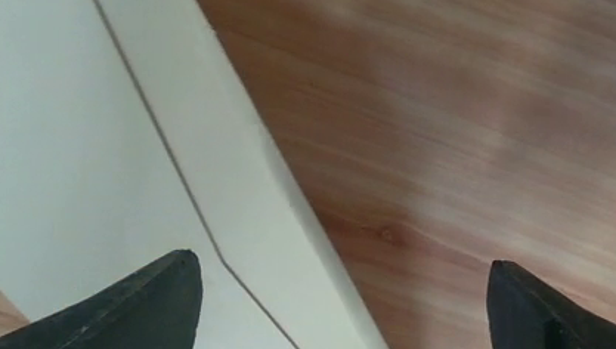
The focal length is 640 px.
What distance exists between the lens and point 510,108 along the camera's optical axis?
0.512ft

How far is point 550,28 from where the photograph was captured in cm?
14.2

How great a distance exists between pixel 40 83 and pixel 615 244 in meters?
0.16

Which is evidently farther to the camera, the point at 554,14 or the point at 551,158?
the point at 551,158

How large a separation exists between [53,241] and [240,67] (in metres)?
0.09

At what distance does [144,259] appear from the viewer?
205 millimetres

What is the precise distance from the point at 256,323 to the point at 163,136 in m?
0.08

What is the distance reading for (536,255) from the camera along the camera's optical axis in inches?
7.19

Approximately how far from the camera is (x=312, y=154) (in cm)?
17.3

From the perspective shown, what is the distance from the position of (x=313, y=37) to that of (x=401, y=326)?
105 millimetres

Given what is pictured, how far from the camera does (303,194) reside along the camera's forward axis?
0.596 feet

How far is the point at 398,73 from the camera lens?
155 mm

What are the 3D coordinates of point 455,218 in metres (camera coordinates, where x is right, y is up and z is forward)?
(0.043, -0.012, 0.179)

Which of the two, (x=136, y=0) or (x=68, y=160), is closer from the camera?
(x=136, y=0)

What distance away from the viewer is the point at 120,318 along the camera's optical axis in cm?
10.7

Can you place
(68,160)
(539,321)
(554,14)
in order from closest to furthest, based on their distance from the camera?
(539,321) < (554,14) < (68,160)

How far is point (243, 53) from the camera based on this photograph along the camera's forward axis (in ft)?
0.52

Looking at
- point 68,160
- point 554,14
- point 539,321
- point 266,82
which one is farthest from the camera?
point 68,160

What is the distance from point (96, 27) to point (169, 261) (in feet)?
0.20

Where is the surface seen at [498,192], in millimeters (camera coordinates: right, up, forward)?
(53, -5, 171)

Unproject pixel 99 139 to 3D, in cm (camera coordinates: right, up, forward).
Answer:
(-5.6, 0.9, 18.0)

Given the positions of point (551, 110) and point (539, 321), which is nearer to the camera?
point (539, 321)

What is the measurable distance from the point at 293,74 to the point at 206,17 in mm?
25
